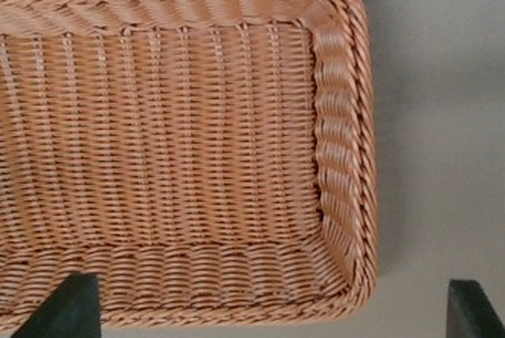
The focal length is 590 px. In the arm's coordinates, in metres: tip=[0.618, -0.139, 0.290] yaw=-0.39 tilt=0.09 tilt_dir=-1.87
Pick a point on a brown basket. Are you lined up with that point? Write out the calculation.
Brown basket: pixel (159, 135)
Where the gripper would land: (294, 103)
Error right in the picture ≈ -0.104 m
Error up in the picture ≈ -0.022 m
Picture right, in the arm's axes = (cos(yaw), sin(yaw)) = (cos(-0.39), sin(-0.39)) = (0.925, -0.380)
Picture up, in the arm's axes = (-sin(yaw), cos(yaw)) = (0.380, 0.925)
Move = error right × picture right + error up × picture up = -0.104 × (0.925, -0.380) + (-0.022) × (0.380, 0.925) = (-0.105, 0.019) m
Target = tip + move = (0.618, -0.139) + (-0.105, 0.019) = (0.513, -0.120) m
Distance to move = √((-0.105)² + 0.019²) = 0.107 m
Lined up (within 0.02 m)? 0.107 ≥ 0.02, so no
